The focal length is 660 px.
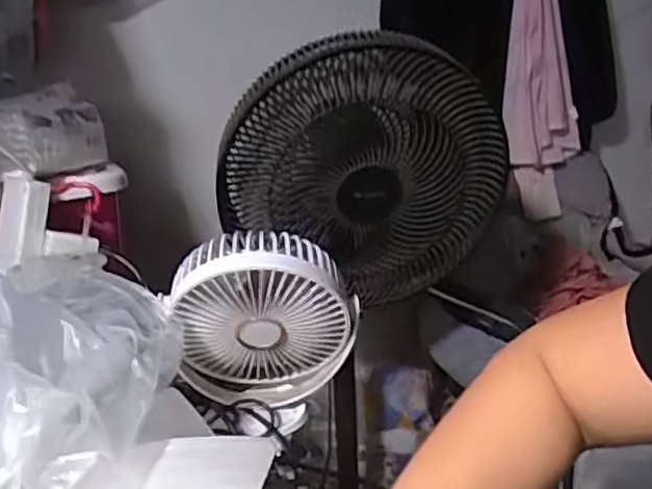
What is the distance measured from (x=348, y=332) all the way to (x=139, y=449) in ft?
0.646

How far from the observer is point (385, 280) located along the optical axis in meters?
1.050

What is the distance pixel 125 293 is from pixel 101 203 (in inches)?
15.96

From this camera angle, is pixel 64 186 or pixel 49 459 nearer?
pixel 49 459

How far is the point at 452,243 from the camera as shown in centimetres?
101.8

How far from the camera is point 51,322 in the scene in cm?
44.1

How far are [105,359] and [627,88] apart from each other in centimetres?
161.3

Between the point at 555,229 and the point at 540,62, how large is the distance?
426 mm

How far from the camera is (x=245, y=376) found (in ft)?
1.993

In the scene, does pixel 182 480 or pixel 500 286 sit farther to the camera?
pixel 500 286

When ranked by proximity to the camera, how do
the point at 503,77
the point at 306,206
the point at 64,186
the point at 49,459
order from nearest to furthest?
the point at 49,459, the point at 64,186, the point at 306,206, the point at 503,77

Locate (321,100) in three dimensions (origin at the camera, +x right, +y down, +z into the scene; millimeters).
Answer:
(-6, -208, 956)

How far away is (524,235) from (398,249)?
0.728 metres

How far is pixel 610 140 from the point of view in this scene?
1.729 meters

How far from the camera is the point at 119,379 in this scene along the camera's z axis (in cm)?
41.5

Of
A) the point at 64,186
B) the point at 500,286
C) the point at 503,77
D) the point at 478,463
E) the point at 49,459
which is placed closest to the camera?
the point at 478,463

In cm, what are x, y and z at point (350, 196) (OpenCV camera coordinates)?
(3.6, -6.9, 94.2)

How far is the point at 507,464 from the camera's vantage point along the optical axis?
0.333 meters

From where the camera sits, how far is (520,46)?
1433 mm

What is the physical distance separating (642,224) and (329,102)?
127.3 centimetres

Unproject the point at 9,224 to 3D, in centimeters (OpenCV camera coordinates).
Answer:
(-35.7, -2.3, 75.7)

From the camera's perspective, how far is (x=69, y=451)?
0.376 meters

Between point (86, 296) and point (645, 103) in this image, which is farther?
point (645, 103)
